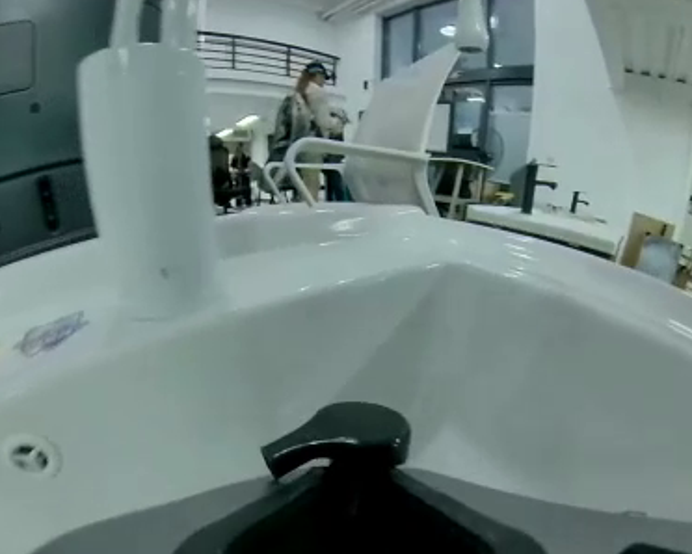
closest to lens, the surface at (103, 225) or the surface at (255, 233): the surface at (103, 225)
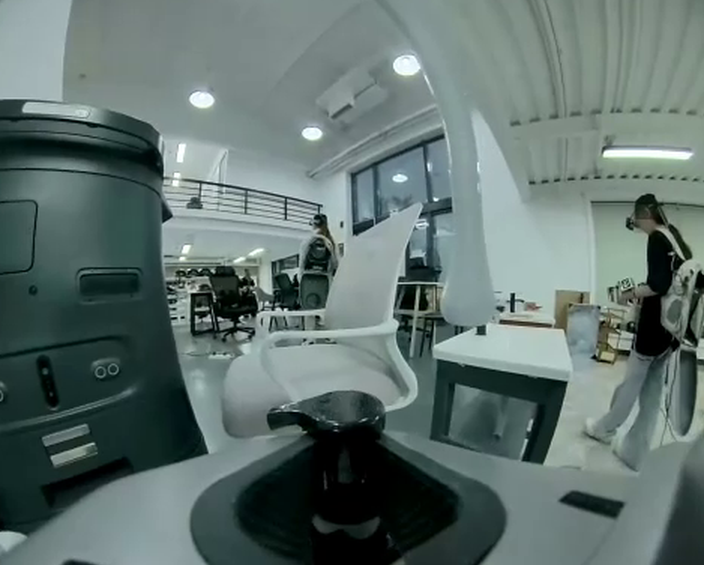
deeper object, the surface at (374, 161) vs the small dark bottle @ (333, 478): the surface at (374, 161)
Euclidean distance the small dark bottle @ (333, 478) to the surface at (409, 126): 6.738 metres
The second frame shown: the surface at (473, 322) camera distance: 0.106 metres
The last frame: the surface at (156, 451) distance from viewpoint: 0.307 metres
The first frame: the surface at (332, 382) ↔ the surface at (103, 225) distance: 0.140 metres
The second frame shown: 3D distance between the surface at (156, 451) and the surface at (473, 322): 0.623 metres
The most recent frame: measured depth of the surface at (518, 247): 3.732 metres
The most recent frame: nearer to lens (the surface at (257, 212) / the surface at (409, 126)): the surface at (409, 126)
